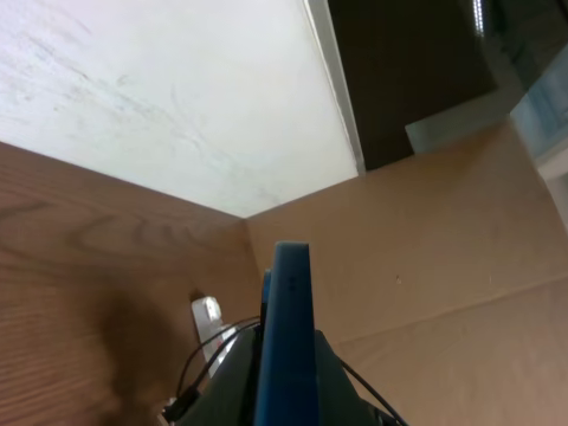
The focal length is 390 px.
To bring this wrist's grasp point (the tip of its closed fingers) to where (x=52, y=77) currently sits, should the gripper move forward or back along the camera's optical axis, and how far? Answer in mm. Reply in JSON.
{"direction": "forward", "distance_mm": 255}

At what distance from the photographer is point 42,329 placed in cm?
38.8

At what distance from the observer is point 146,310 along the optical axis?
56.0cm

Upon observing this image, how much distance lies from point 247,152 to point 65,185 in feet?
0.94

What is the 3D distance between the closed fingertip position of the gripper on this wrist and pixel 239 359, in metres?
0.02

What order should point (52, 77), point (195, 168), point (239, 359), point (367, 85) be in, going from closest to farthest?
point (239, 359)
point (52, 77)
point (195, 168)
point (367, 85)

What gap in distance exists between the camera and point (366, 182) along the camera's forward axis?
3.429ft

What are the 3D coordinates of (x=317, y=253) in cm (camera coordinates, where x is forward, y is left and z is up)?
(105.9, -9.3, -11.2)

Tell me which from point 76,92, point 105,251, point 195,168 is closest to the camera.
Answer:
point 76,92

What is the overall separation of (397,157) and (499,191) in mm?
267

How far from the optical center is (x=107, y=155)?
52.4cm

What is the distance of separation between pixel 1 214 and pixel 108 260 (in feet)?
0.51

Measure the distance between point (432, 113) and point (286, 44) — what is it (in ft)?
2.44

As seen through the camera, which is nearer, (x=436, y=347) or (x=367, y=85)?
(x=367, y=85)

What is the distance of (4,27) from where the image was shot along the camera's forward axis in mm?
288

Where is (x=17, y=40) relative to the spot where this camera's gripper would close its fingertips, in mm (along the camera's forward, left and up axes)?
(206, 210, 170)

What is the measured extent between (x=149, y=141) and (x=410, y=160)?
71.8 centimetres

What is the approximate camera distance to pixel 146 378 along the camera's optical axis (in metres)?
0.51

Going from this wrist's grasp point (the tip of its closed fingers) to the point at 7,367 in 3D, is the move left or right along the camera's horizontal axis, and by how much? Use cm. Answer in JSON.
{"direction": "left", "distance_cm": 24.7}

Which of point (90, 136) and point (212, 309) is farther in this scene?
point (212, 309)

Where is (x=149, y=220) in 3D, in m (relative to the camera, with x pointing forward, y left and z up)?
(0.653, 0.227, -0.013)

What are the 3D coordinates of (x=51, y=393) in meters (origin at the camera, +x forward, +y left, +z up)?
(0.374, 0.228, -0.177)

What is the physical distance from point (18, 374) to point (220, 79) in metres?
0.36

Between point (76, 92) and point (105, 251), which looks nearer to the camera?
point (76, 92)

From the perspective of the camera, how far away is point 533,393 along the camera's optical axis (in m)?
0.86

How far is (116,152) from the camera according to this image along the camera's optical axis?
1.721 feet

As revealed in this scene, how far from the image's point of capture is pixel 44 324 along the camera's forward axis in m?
0.39
